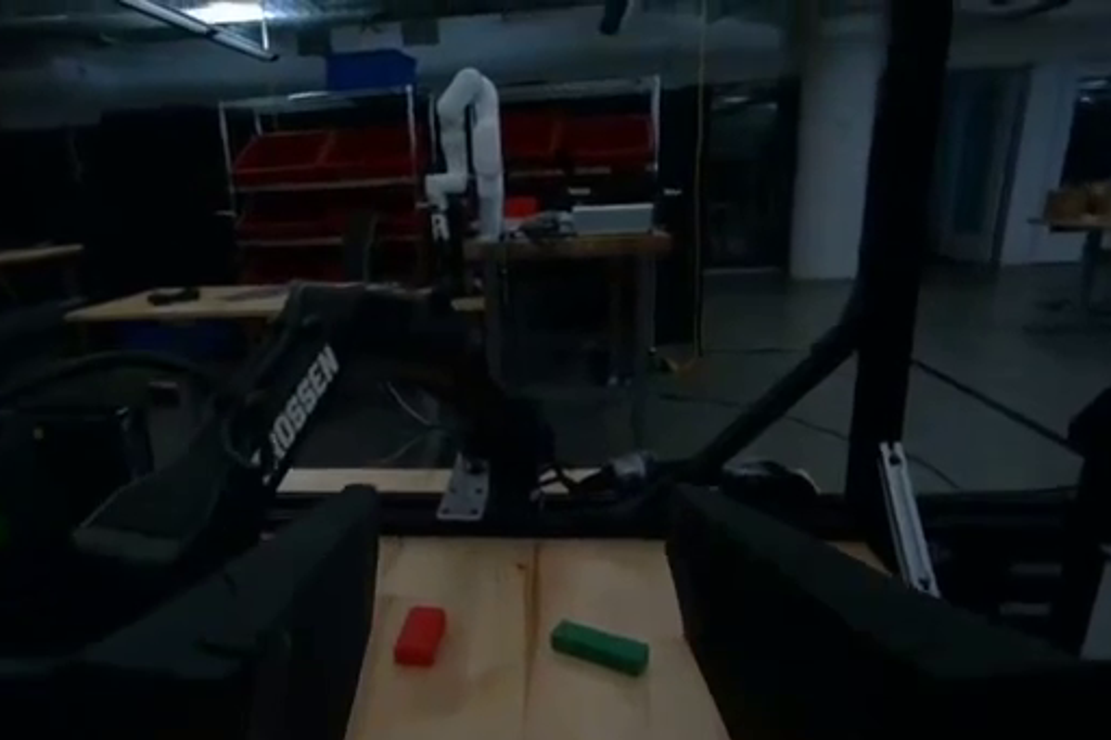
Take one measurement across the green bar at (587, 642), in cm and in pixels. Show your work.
Physical size ~ 7.8 cm
Edges: (552, 631), (647, 662)
Apparent size = sqrt((647 - 552)**2 + (662 - 631)**2) = 100 px
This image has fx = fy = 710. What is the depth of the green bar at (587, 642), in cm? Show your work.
Distance = focal length * physical size / apparent size = 710 * 7.8 / 100 = 55.4 cm
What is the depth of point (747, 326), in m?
4.752
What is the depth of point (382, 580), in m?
0.695
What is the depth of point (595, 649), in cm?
55.7
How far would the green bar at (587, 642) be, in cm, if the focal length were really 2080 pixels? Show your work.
Distance = focal length * physical size / apparent size = 2080 * 7.8 / 100 = 162.2 cm
